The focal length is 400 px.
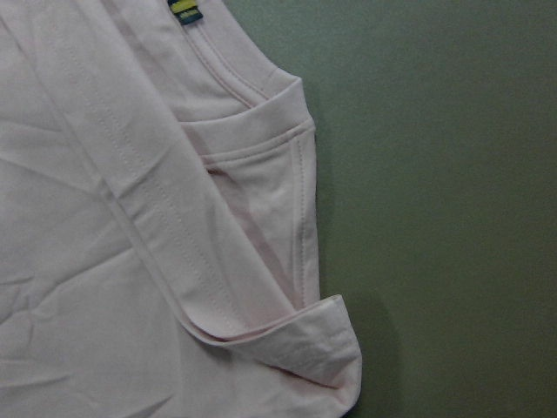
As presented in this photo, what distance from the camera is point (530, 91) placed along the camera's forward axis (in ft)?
0.605

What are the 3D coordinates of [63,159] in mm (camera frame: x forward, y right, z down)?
(188, -101, -22)

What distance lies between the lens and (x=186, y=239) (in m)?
0.182

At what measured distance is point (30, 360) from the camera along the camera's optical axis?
184 millimetres

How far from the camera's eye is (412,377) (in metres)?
0.178

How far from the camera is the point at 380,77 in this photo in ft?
0.613

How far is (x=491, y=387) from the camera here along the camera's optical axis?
17.7 centimetres

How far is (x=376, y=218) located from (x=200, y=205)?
0.080m

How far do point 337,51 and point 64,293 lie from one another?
0.169m

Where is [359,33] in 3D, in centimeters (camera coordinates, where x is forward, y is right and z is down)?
(18.8, 3.8, -8.1)

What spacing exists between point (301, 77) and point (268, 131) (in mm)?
31

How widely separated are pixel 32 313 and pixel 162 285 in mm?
63

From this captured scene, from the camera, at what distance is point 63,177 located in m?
0.188

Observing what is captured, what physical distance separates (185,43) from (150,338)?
0.138 meters

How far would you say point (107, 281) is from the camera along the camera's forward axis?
185 millimetres

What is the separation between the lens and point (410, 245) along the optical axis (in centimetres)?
18.2

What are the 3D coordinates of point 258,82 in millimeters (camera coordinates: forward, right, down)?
(187, -10, -58)
